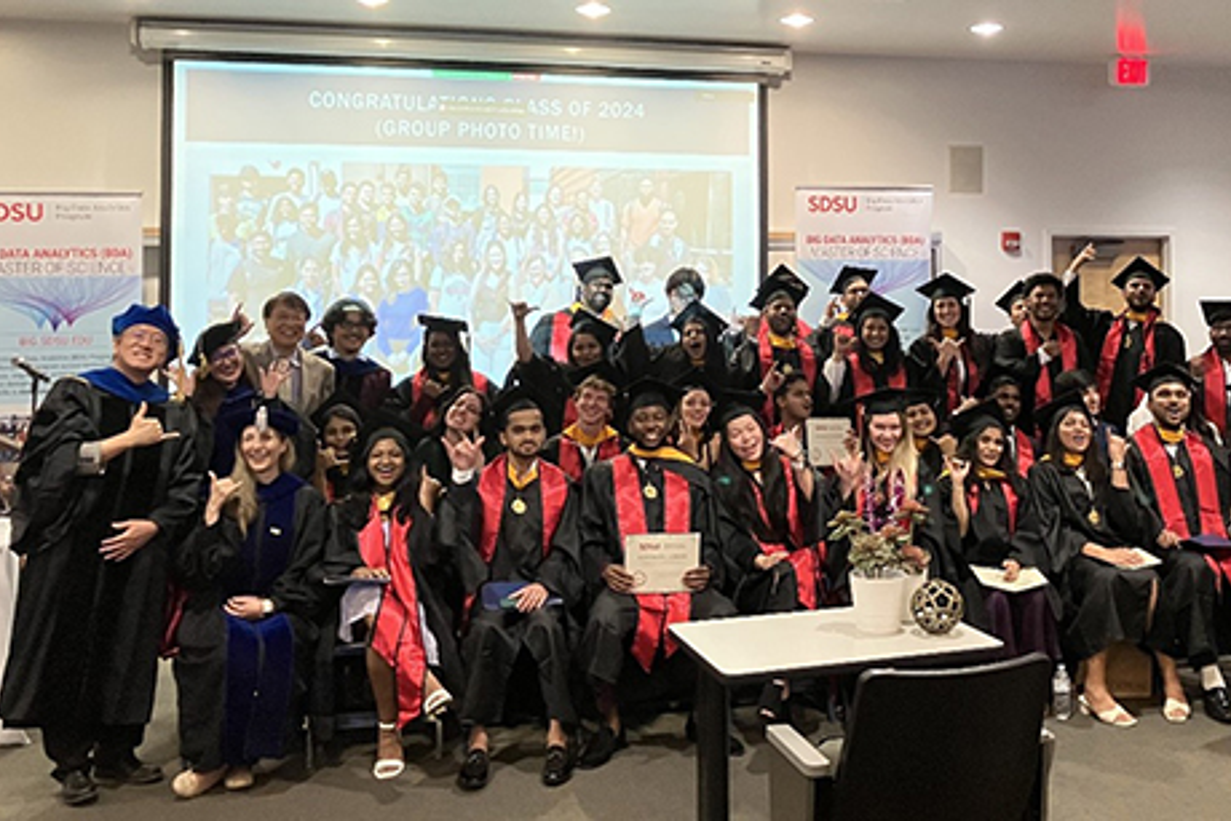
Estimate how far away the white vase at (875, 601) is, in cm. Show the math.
Endpoints: (878, 576), (878, 635)
Real size ≈ 15.5 cm
Apparent size = 635 - 576 = 59 px
Focal length ≈ 1110 px
Depth = focal length × real size / apparent size = 1110 × 15.5 / 59 = 291.6 cm
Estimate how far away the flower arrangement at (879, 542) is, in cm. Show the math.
Endpoints: (828, 524), (928, 568)
Real size ≈ 28.9 cm
Apparent size = √((928 - 828)² + (568 - 524)²) = 109 px
Depth = focal length × real size / apparent size = 1110 × 28.9 / 109 = 294.3 cm
